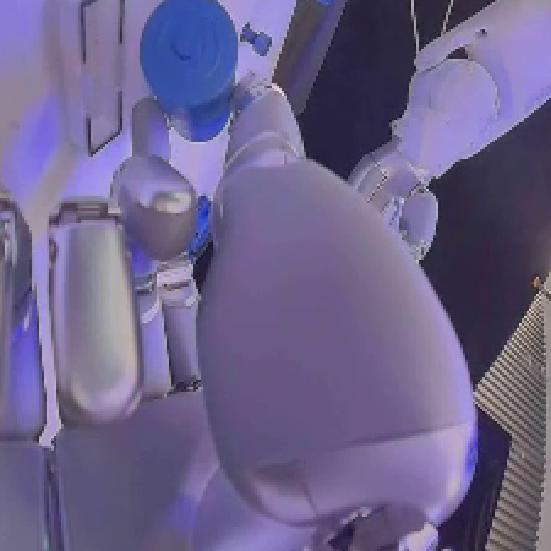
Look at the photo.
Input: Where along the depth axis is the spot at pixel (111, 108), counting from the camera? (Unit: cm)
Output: I'd say 10.9 centimetres.
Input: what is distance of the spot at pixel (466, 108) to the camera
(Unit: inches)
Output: 11.8 inches.
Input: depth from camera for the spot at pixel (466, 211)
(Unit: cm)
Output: The depth is 94.0 centimetres.
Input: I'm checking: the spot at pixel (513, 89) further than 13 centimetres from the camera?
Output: yep
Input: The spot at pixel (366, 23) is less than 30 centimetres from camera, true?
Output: nope
